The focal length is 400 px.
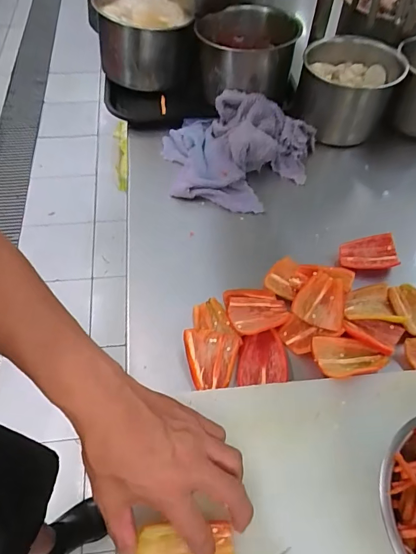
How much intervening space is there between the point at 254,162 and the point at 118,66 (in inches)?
13.67

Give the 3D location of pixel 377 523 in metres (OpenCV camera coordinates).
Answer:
(0.144, 0.209, 0.336)

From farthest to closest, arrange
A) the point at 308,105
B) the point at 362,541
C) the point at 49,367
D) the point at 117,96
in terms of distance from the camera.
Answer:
1. the point at 117,96
2. the point at 308,105
3. the point at 362,541
4. the point at 49,367

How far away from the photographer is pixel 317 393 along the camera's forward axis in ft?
1.319

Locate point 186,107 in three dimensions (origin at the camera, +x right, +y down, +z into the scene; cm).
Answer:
(-3.9, -30.2, 72.9)

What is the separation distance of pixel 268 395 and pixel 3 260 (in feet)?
0.898

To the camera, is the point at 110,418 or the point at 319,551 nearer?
the point at 110,418

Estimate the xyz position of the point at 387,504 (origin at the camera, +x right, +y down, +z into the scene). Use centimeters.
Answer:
(14.2, 18.0, 31.3)

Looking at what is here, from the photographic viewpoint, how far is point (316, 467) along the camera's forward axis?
36.8 centimetres

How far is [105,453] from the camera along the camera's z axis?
29.3 centimetres

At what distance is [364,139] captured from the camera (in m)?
0.674

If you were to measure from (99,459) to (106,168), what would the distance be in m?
1.678

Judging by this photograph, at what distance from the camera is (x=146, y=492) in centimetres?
28.5

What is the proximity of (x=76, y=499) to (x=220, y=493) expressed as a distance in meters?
1.038

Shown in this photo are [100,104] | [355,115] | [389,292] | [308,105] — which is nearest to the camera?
[389,292]

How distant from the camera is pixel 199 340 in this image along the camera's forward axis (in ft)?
1.490

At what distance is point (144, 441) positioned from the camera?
296 millimetres

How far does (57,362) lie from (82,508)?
0.995 m

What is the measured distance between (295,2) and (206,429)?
4.451ft

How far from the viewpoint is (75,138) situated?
206.6cm

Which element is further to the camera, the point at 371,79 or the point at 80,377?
the point at 371,79

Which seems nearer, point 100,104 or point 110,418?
point 110,418

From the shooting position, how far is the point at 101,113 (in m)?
2.180
